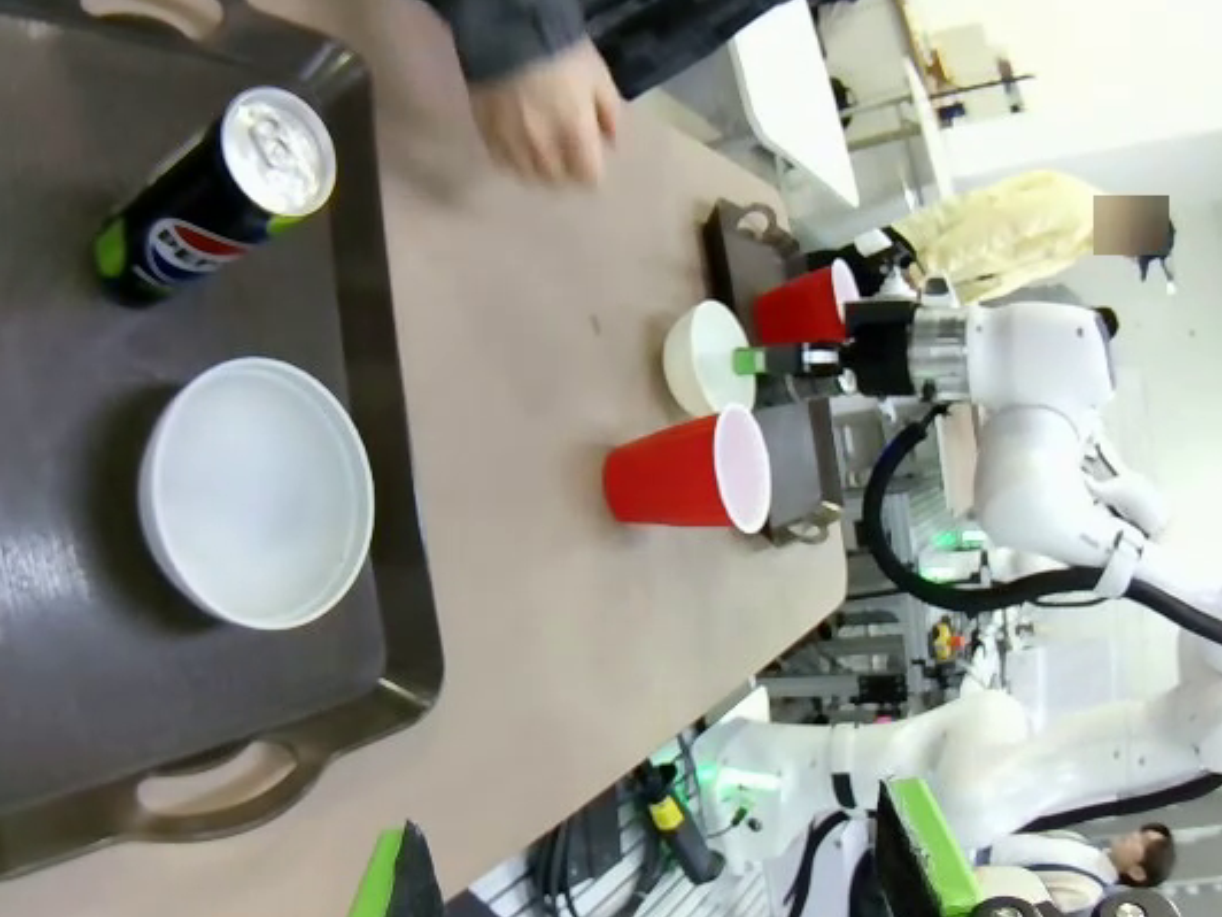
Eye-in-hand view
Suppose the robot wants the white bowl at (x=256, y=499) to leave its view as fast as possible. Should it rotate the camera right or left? right
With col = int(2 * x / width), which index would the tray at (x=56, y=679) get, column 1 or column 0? column 0
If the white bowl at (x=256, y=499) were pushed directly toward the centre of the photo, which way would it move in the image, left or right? right
